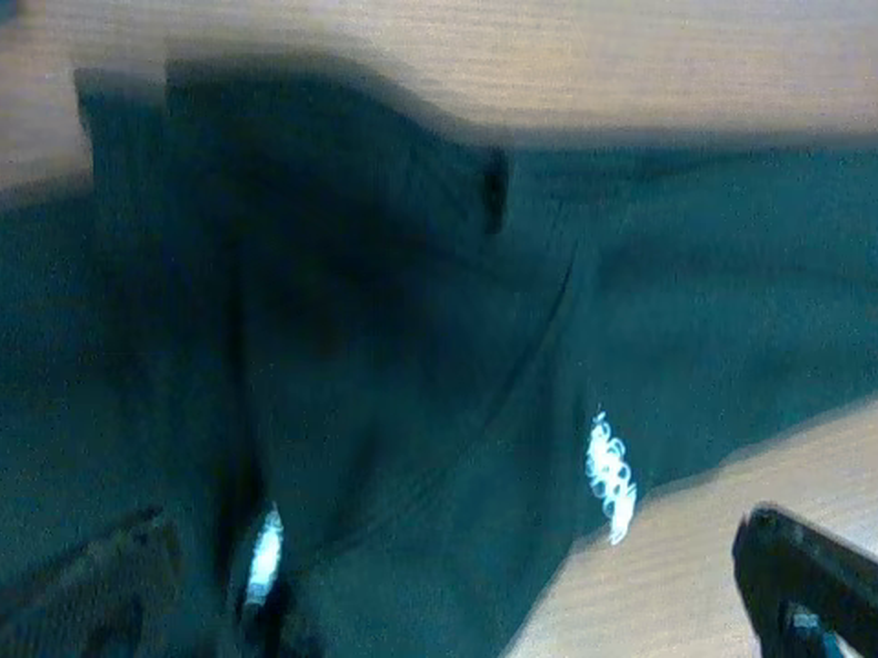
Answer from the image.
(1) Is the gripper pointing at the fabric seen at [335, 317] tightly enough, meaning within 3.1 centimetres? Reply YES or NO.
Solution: NO.
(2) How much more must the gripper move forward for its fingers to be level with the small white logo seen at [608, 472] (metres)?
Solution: 0.124 metres.
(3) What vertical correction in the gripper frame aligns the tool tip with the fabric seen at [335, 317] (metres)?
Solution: Down by 0.021 metres.
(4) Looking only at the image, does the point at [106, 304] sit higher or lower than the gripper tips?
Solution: Higher.
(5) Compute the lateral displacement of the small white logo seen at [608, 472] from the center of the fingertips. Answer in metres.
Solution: Right by 0.062 metres.
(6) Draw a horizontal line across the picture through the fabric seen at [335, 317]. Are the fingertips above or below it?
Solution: Below.
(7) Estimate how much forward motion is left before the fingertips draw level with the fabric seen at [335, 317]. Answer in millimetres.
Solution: 130 millimetres.
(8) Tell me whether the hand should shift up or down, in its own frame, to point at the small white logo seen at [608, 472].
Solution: Down.
